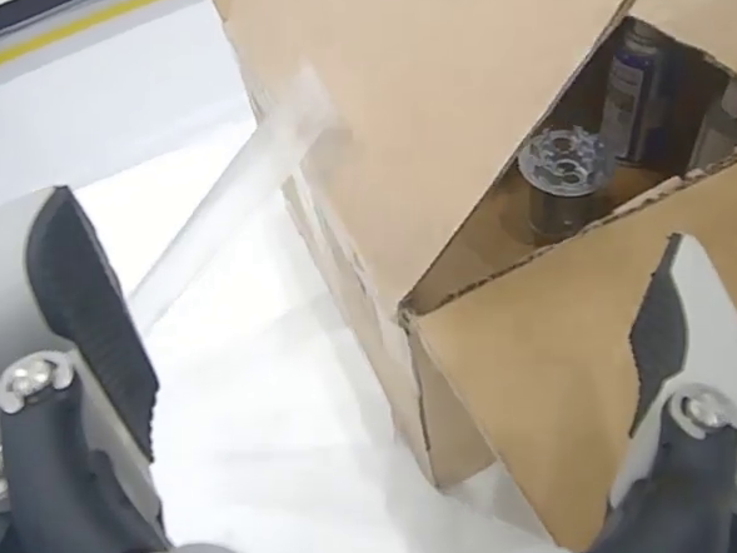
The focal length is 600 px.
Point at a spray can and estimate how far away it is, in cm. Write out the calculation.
Location: (638, 75)
Edge pixels: (605, 92), (668, 102)
Span in the image = √((668 − 605)² + (102 − 92)²) = 64 px
True span ≈ 4.0 cm
Distance from the camera = focal length × true span ÷ span in the image = 600 × 4.0 ÷ 64 = 37.5 cm
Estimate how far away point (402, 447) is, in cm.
32.4
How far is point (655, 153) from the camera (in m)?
0.419
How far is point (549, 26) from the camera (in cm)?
16.7
